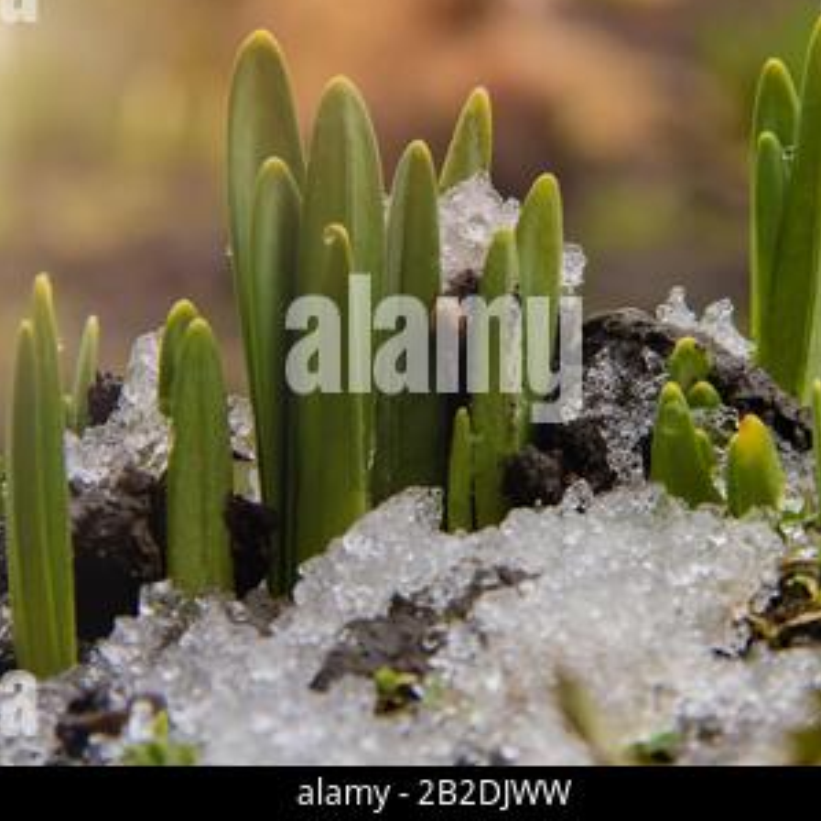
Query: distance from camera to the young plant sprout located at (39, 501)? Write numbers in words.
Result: Four hundred sixty-nine millimetres.
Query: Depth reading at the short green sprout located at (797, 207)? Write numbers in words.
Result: Five hundred twenty-five millimetres.
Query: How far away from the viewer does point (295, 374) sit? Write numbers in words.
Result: Four hundred ninety-six millimetres.
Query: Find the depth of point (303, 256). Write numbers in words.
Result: Four hundred ninety-four millimetres.
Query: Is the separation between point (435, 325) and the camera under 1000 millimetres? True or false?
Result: True.
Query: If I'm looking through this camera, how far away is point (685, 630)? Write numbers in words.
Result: Four hundred seventy-three millimetres.
